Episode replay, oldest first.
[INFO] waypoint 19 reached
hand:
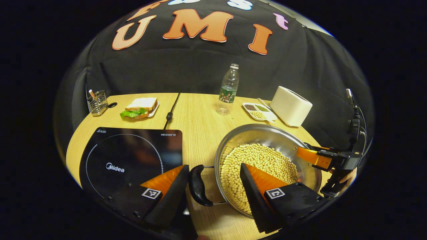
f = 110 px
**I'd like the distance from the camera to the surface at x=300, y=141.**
22.0 centimetres

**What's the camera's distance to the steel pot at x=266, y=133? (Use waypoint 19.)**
26.9 centimetres

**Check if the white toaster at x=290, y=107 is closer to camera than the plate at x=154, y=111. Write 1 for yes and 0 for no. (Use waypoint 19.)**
0

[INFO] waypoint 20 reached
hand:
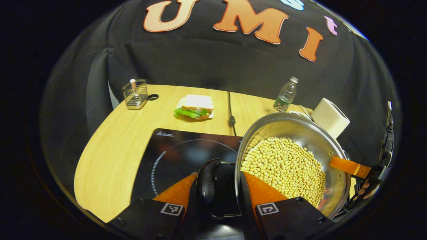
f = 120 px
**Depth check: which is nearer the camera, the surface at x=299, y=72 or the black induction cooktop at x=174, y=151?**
the black induction cooktop at x=174, y=151

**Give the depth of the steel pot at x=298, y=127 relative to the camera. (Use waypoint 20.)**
20.5 centimetres

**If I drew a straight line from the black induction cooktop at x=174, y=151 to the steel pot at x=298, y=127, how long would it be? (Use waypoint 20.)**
27.2 centimetres

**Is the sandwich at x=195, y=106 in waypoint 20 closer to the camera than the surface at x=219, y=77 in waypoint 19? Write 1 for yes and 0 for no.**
1

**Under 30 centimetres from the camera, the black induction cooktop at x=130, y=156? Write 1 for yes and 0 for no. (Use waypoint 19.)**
1

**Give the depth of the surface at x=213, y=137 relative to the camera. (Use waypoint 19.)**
31.1 centimetres

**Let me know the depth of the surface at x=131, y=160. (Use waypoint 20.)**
24.4 centimetres

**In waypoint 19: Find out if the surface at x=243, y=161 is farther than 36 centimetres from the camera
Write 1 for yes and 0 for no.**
0

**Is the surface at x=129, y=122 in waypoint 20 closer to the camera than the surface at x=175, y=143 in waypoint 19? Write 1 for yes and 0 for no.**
0

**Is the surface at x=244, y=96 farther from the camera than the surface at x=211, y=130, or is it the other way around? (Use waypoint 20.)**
the surface at x=244, y=96

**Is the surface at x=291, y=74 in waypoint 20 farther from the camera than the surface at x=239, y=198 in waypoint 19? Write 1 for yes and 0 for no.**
1

